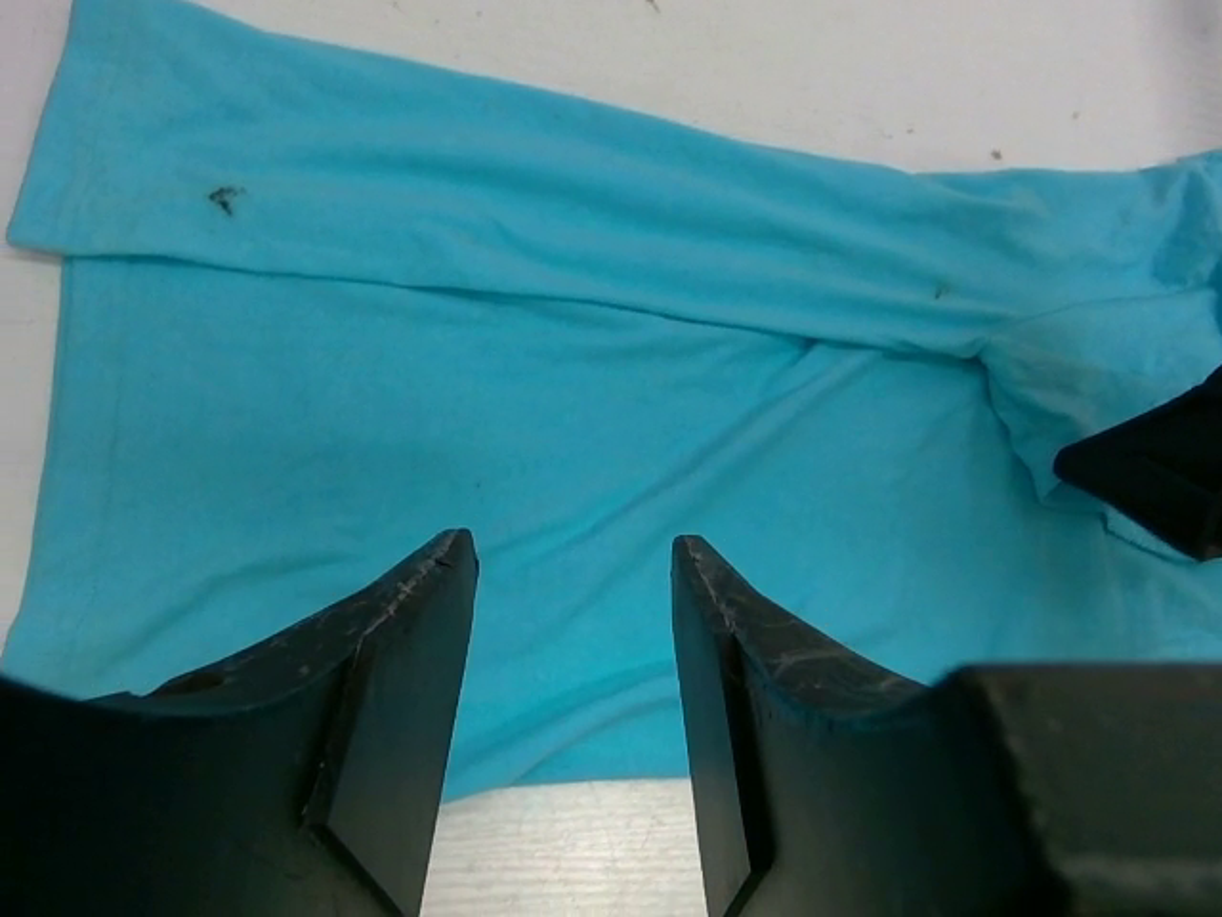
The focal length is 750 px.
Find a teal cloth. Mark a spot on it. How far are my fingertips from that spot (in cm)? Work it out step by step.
Where the fingertips would meet: at (569, 550), depth ≈ 14.9 cm
Teal cloth: at (388, 300), depth ≈ 30.0 cm
Ahead = object depth - fingertip depth = 30.0 - 14.9 = 15.1 cm
Right of the fingertips ≈ -7.8 cm
Down from the fingertips ≈ -8.3 cm
Distance = sqrt(ahead^2 + right^2 + down^2) = sqrt(15.1^2 + (-7.8)^2 + (-8.3)^2) = 18.9 cm
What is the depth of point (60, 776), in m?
0.04
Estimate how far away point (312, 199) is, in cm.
29.9
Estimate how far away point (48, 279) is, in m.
0.27
